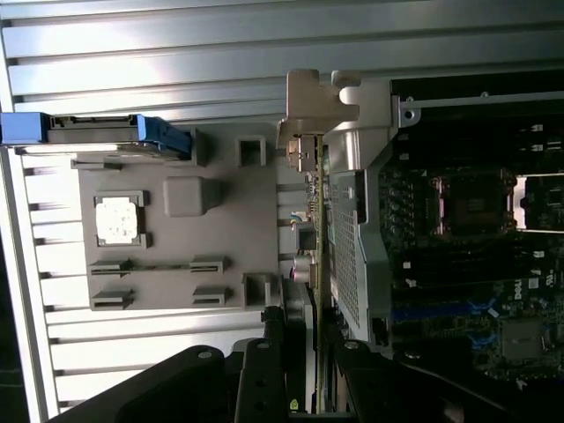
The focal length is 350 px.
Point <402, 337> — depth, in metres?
0.396 m
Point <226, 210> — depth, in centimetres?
39.1 cm
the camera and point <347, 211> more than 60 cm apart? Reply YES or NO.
NO
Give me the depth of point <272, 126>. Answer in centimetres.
38.4 cm
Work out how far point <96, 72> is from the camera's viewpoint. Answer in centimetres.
38.0 cm
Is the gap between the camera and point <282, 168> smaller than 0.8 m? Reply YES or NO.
YES
